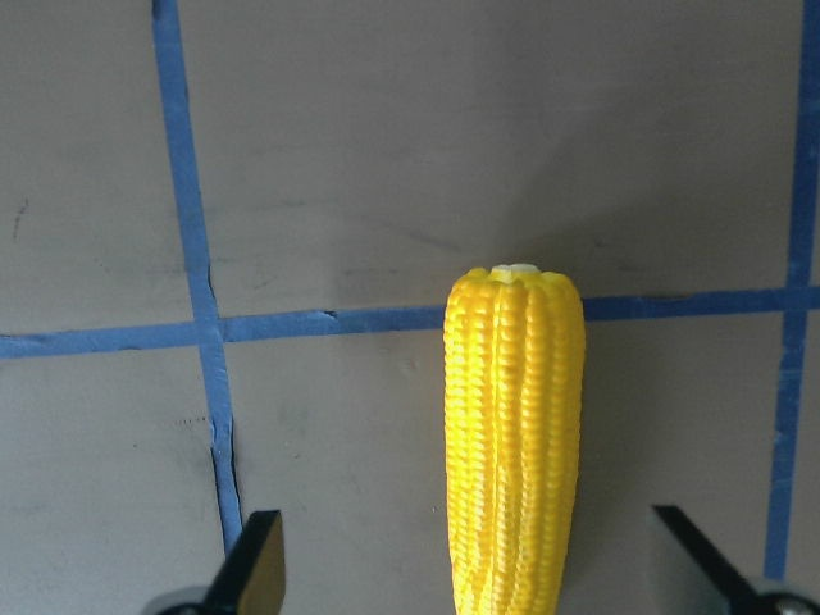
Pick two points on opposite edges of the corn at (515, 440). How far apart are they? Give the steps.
Real size ≈ 4.7 cm
Endpoints: (446, 440), (578, 440)
Size in pixels = 578 - 446 = 132 px
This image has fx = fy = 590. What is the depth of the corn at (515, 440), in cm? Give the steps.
Distance = focal length · real size / size in pixels = 590 · 4.7 / 132 = 21.0 cm
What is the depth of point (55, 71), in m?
0.223
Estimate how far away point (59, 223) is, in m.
0.235
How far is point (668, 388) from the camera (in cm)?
24.8
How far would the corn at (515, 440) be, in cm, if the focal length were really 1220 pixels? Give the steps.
Distance = focal length · real size / size in pixels = 1220 · 4.7 / 132 = 43.4 cm
